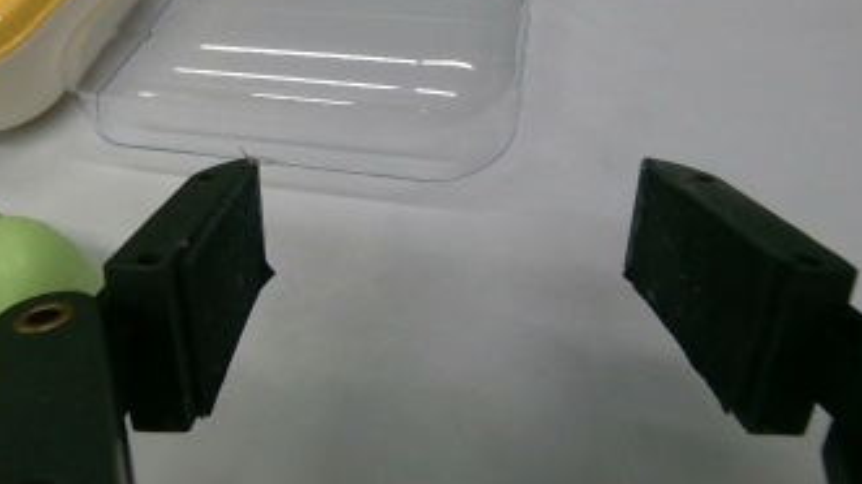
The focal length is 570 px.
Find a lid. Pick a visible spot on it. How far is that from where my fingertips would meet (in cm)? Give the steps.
Where the fingertips would meet: pixel (442, 207), depth ≈ 11.2 cm
Lid: pixel (316, 50), depth ≈ 18.4 cm
Ahead = object depth − fingertip depth = 18.4 − 11.2 = 7.2 cm
Right of the fingertips ≈ -3.5 cm
Down from the fingertips ≈ -4.7 cm
Total distance = √(ahead² + right² + down²) = √(7.2² + (-3.5)² + (-4.7)²) = 9.3 cm
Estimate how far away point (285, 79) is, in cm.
17.6
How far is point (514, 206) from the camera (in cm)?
14.0
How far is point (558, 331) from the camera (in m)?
0.120
